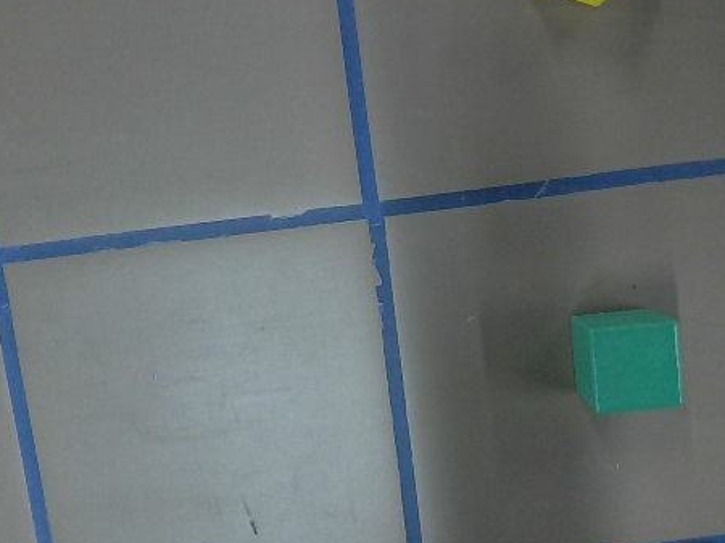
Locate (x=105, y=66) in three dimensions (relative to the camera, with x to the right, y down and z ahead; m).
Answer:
(-0.155, -0.123, 0.458)

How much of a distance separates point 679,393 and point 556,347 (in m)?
0.078

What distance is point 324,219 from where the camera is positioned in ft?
1.511

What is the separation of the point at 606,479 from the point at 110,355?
1.068ft

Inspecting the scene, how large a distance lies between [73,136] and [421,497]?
0.313m

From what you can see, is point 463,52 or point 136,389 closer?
point 463,52

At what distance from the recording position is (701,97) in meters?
0.440

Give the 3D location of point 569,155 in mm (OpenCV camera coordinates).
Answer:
(125, -70, 449)

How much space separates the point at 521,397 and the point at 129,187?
276 millimetres

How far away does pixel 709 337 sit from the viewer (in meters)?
0.455

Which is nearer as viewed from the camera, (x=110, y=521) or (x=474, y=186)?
(x=474, y=186)

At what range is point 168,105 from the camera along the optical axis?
459mm

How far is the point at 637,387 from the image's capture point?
41.2cm

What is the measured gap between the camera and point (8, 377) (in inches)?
18.96

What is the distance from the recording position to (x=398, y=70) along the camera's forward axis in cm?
44.9

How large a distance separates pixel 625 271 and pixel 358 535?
24.0cm

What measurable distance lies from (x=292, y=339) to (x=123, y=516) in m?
0.163

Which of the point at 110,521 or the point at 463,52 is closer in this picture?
the point at 463,52

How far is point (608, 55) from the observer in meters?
0.441

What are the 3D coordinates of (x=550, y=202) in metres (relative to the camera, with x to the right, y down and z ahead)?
(0.114, -0.042, 0.452)

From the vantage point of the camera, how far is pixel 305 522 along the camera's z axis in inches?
18.96
